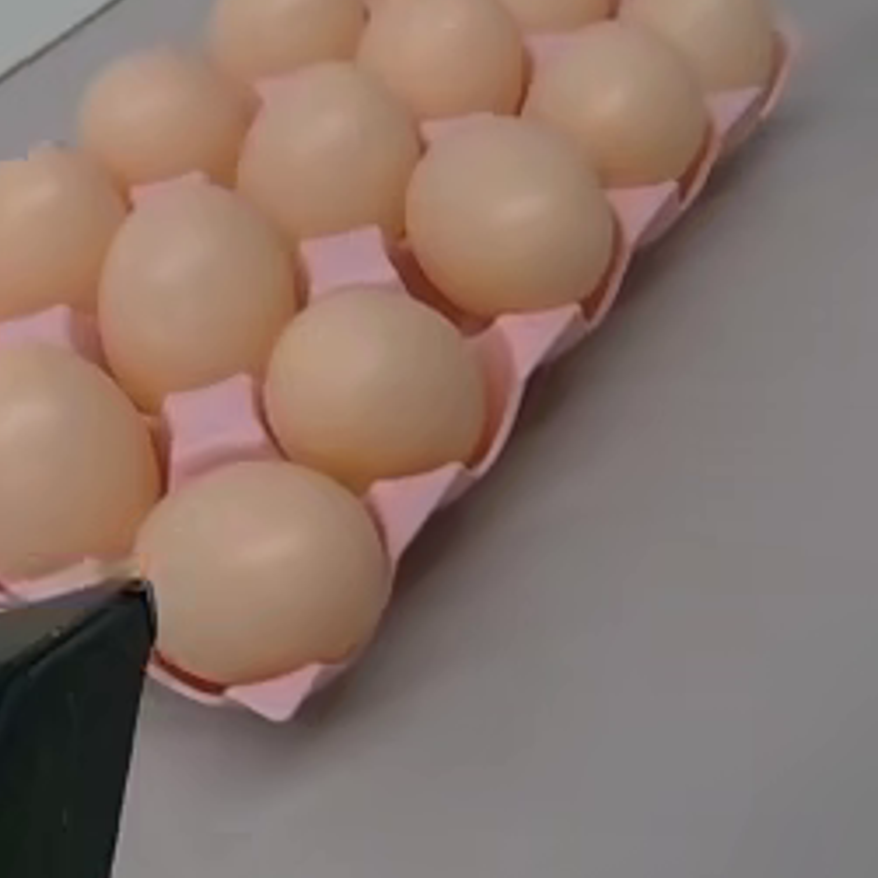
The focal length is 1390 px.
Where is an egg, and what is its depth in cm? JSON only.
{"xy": [43, 463], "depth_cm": 23.4}
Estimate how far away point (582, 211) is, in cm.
25.9
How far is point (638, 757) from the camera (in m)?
0.234
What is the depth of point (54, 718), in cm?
7.9
